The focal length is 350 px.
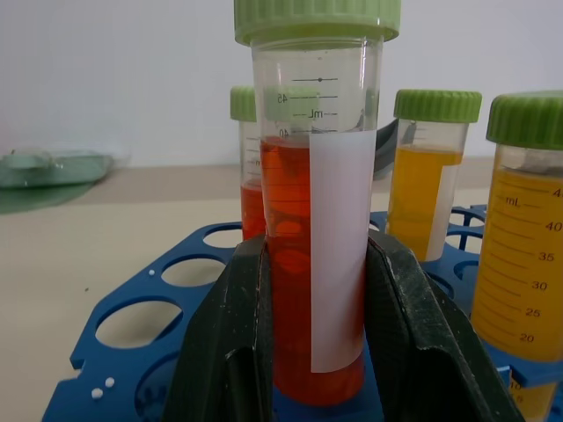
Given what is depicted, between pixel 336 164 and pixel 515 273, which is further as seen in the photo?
pixel 515 273

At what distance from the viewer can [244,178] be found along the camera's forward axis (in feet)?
0.513

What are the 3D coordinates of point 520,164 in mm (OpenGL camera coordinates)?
(67, 13, -97)

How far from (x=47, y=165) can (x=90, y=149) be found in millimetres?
138

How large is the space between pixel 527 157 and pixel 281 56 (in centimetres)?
7.4

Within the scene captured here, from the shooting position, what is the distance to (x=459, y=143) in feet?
0.513

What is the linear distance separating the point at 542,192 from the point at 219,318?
91mm

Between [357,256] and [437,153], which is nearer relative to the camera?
[357,256]

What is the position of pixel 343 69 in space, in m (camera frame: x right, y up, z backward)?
(0.012, 0.028, -0.069)

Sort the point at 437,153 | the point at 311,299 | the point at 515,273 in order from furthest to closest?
the point at 437,153 > the point at 515,273 > the point at 311,299

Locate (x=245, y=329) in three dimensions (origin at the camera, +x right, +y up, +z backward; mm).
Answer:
(-6, -20, -60)

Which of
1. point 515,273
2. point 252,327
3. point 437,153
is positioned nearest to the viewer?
point 252,327

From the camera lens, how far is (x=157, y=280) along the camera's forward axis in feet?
0.492

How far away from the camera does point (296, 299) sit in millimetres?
82

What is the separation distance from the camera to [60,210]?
373 millimetres

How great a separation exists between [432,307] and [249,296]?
0.109 feet

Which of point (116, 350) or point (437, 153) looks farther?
point (437, 153)

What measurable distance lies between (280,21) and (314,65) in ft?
0.034

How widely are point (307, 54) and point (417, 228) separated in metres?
0.124

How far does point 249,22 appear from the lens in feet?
0.216

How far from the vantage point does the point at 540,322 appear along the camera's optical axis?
0.102 metres

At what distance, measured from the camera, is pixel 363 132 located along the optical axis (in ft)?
0.240

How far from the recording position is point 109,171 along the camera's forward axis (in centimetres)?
52.9
